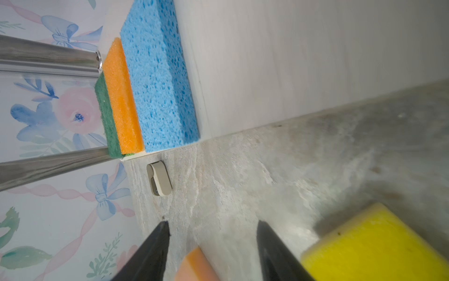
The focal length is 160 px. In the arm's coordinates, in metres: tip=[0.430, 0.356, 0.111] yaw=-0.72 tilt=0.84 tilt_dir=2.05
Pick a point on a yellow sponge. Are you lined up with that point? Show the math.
Yellow sponge: at (373, 249)
Spot straight below the gripper: (276, 181)
Error right in the image ≈ 0.070 m
Error up in the image ≈ -0.010 m
Image right, in the arm's axes = (cos(yaw), sin(yaw)) = (cos(-0.72), sin(-0.72)) = (0.752, -0.659)
Image up, in the arm's axes = (-sin(yaw), cos(yaw)) = (0.659, 0.752)
Move = error right · image right + error up · image up = 0.070 · (0.752, -0.659) + (-0.010) · (0.659, 0.752) = (0.046, -0.054) m
New position = tip + move = (0.430, 0.356) + (0.046, -0.054) = (0.476, 0.302) m
Length of the move = √(0.046² + (-0.054)²) = 0.071 m
Lined up (within 0.02 m)? 0.071 ≥ 0.02, so no
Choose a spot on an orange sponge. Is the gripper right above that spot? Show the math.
Orange sponge: at (114, 66)
Spot straight below the gripper: (276, 181)
Error right in the image ≈ -0.155 m
Error up in the image ≈ 0.111 m
Image right, in the arm's axes = (cos(yaw), sin(yaw)) = (cos(-0.72), sin(-0.72)) = (0.752, -0.659)
Image up, in the arm's axes = (-sin(yaw), cos(yaw)) = (0.659, 0.752)
Move = error right · image right + error up · image up = -0.155 · (0.752, -0.659) + 0.111 · (0.659, 0.752) = (-0.043, 0.186) m
New position = tip + move = (0.430, 0.356) + (-0.043, 0.186) = (0.387, 0.542) m
Length of the move = √((-0.043)² + 0.186²) = 0.191 m
Lined up (within 0.02 m)? 0.191 ≥ 0.02, so no
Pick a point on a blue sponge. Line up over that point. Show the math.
Blue sponge: at (148, 33)
Spot straight below the gripper: (276, 181)
Error right in the image ≈ -0.074 m
Error up in the image ≈ 0.122 m
Image right, in the arm's axes = (cos(yaw), sin(yaw)) = (cos(-0.72), sin(-0.72)) = (0.752, -0.659)
Image up, in the arm's axes = (-sin(yaw), cos(yaw)) = (0.659, 0.752)
Move = error right · image right + error up · image up = -0.074 · (0.752, -0.659) + 0.122 · (0.659, 0.752) = (0.025, 0.141) m
New position = tip + move = (0.430, 0.356) + (0.025, 0.141) = (0.455, 0.497) m
Length of the move = √(0.025² + 0.141²) = 0.143 m
Lined up before moving (within 0.02 m)? 0.143 ≥ 0.02, so no
